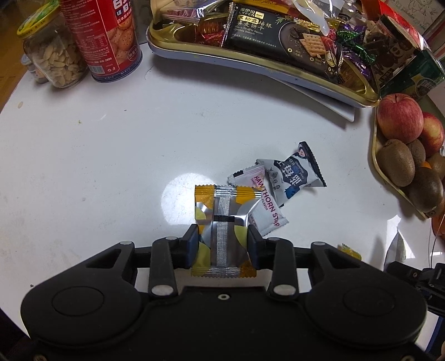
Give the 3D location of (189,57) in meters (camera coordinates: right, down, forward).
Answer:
(-0.038, -0.131, 0.191)

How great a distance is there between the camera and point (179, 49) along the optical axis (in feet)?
0.59

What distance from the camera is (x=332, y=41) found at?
17.2cm

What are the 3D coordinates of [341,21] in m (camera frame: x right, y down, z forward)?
(0.190, -0.259, 0.220)

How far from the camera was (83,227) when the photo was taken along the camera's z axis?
0.552ft

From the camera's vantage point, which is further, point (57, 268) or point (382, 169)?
point (382, 169)

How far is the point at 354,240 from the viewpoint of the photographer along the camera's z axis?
0.660 feet

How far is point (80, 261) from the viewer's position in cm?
15.9

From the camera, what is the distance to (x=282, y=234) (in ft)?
0.63

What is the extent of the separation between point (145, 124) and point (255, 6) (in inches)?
7.50

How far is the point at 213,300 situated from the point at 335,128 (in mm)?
255

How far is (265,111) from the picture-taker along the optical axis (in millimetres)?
226

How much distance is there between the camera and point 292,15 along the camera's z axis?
0.18 meters

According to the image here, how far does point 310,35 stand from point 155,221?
0.25 meters

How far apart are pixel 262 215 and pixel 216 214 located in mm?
53

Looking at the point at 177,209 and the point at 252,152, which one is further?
the point at 252,152

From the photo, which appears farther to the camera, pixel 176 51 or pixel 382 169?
pixel 382 169
